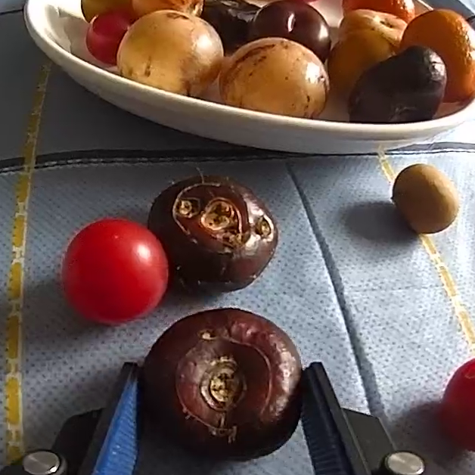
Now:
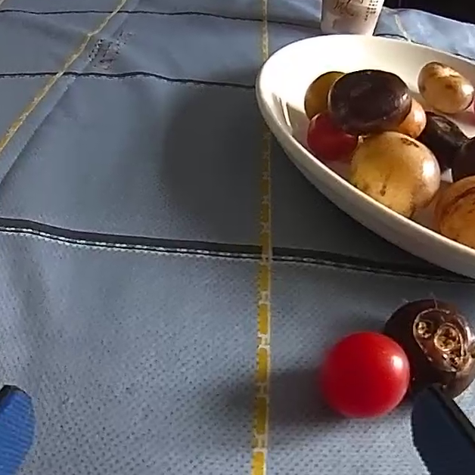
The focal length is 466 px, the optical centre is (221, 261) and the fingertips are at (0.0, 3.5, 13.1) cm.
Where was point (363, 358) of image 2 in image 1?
[101, 251]
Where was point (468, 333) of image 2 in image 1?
[251, 206]
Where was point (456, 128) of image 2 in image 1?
[251, 4]
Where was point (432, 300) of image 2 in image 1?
[199, 175]
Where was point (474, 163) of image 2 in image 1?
[266, 30]
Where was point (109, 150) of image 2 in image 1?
out of view
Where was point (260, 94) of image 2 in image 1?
[28, 6]
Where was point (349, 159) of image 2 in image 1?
[117, 49]
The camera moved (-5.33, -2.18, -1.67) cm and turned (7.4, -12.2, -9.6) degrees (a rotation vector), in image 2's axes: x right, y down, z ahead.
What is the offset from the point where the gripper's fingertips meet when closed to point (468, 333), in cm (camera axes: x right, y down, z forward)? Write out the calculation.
Same point in image 1: (251, 206)
Lens distortion: too large to triangulate
Depth by eye: about 15.8 cm
Right of the camera: about 9.4 cm
Down from the camera: about 2.7 cm
From the fingertips = (right, down, depth) - fingertips = (9.4, 2.7, 15.8) - (0.0, 3.5, 13.1) = (9.4, -0.8, 2.7) cm
Would closing now pinch that exact spot? no
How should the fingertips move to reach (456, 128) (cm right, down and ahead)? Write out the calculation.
Same point in image 1: (251, 4)
Lens distortion: too large to triangulate
Depth by eye: about 24.9 cm
Right of the camera: about 14.3 cm
Down from the camera: about -8.1 cm
From the fingertips = (right, down, depth) - fingertips = (14.3, -8.1, 24.9) - (0.0, 3.5, 13.1) = (14.3, -11.6, 11.8) cm
Would closing now pinch that exact spot? no
